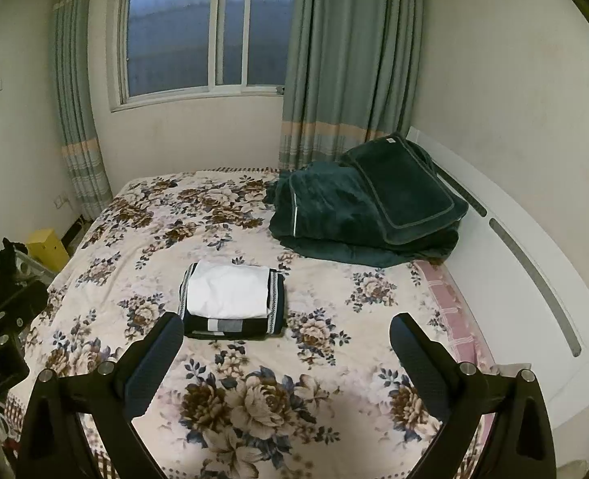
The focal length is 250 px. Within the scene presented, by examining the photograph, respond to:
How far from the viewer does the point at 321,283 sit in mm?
921

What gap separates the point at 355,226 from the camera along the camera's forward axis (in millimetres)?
978

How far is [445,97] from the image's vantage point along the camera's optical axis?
3.657 feet

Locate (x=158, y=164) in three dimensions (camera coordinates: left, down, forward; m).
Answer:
(1.088, -0.609, 1.700)

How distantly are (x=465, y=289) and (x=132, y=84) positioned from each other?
2.623 metres

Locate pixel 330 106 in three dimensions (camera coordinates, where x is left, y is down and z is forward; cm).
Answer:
(-25.0, -90.8, 149.5)

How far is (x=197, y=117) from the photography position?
151.7 centimetres

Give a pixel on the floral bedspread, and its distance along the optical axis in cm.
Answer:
(328, 373), 65.6 cm

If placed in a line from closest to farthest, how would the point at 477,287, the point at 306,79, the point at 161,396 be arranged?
1. the point at 161,396
2. the point at 477,287
3. the point at 306,79

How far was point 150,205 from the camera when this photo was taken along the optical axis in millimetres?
1202

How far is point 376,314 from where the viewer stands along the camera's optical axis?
0.830 meters

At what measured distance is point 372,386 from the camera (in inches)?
24.51

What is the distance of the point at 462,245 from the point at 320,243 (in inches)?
28.31

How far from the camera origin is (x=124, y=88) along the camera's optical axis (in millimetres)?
1362

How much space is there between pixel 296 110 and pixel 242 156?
21.06 inches

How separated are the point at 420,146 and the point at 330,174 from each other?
852 mm

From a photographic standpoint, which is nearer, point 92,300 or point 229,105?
point 92,300

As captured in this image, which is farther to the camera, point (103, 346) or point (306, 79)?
point (306, 79)
